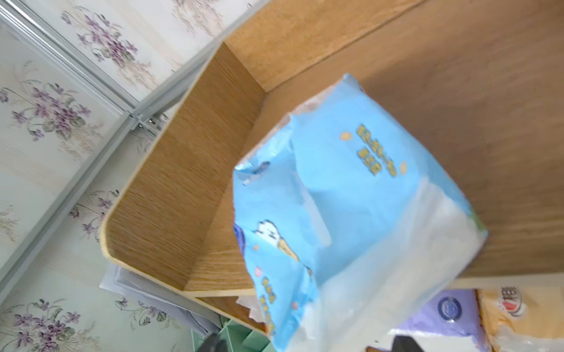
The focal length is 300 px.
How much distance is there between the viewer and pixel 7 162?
1.884 ft

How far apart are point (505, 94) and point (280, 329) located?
0.531 ft

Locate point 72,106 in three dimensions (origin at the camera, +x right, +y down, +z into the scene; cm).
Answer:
(-43.2, -13.5, 65.9)

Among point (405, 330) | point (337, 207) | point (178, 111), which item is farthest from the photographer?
point (178, 111)

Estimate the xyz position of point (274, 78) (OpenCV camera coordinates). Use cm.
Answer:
(-0.7, -11.3, 37.8)

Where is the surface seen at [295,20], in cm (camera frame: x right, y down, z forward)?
(1.6, -15.3, 32.0)

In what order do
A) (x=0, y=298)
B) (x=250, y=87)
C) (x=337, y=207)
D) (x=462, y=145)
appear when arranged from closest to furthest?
(x=337, y=207) < (x=462, y=145) < (x=250, y=87) < (x=0, y=298)

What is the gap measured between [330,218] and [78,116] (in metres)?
0.71

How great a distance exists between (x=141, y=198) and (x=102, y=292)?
20.19 inches

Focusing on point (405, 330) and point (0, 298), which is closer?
point (405, 330)

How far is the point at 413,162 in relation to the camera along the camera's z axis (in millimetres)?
115

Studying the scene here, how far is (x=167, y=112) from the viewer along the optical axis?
70.8 centimetres

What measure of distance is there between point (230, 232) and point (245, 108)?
0.16 m

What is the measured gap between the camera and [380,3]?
0.931 feet

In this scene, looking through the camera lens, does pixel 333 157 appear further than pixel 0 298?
No

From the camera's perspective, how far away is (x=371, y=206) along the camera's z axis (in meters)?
0.12

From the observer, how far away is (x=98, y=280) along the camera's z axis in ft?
2.10

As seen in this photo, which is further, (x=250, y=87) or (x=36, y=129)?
(x=36, y=129)

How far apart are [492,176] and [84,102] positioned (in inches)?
30.05

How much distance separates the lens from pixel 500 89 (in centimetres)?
16.0

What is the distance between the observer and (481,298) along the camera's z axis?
202 millimetres

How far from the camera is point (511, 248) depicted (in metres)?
0.11

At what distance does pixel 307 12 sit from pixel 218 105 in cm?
12.9
